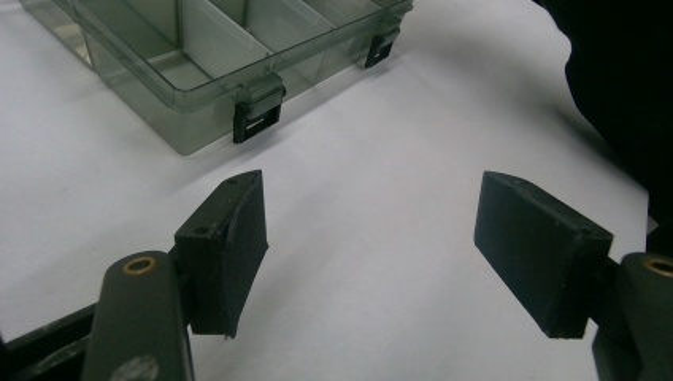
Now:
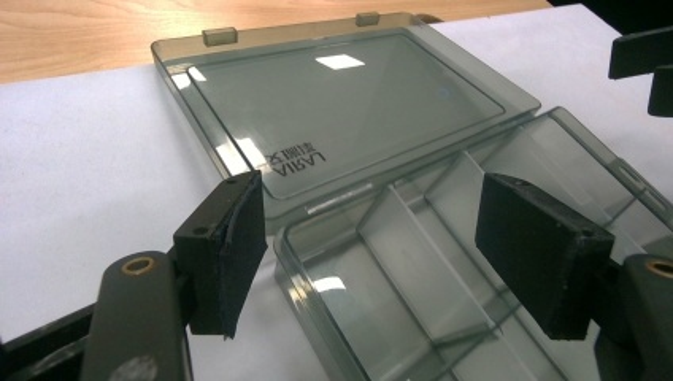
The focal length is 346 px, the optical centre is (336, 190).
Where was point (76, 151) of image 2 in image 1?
out of view
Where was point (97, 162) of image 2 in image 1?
out of view
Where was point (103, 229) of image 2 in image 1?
out of view
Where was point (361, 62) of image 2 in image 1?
out of view
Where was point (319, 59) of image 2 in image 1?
out of view
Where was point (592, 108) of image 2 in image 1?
out of view
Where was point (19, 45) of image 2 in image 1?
out of view
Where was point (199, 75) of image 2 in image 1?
out of view
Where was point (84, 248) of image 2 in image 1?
out of view
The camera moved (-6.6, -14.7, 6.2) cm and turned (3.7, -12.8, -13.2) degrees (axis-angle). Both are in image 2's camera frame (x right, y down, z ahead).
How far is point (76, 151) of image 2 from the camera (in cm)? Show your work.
Match in image 1: out of view, so can't triangulate
Depth ≈ 15.5 cm
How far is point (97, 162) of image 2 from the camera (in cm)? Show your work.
Match in image 1: out of view, so can't triangulate
Depth ≈ 15.5 cm
